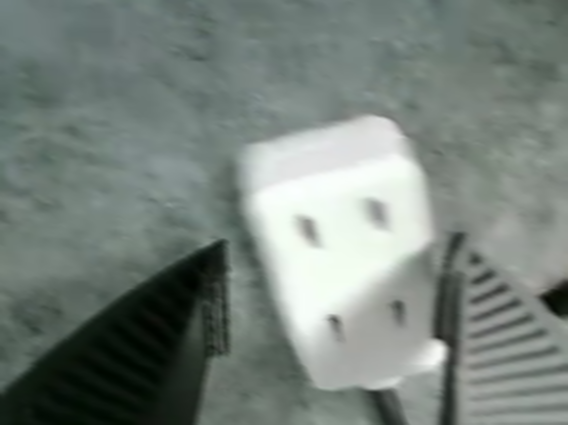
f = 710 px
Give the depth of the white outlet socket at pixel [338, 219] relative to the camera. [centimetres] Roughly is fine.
Its depth is about 12 cm.
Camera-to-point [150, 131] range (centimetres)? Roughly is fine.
Its depth is about 13 cm.
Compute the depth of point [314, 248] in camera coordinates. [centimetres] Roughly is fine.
Maybe 12 cm.
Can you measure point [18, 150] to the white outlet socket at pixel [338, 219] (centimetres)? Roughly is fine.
My estimate is 6 cm.
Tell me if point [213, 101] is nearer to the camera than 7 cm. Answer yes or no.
no
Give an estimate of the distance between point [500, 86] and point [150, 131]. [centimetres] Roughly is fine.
They're about 6 cm apart.
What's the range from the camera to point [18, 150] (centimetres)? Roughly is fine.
Around 13 cm.
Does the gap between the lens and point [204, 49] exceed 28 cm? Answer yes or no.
no
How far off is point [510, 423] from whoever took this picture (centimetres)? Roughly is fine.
That's 9 cm.
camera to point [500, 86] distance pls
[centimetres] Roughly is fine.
About 13 cm.
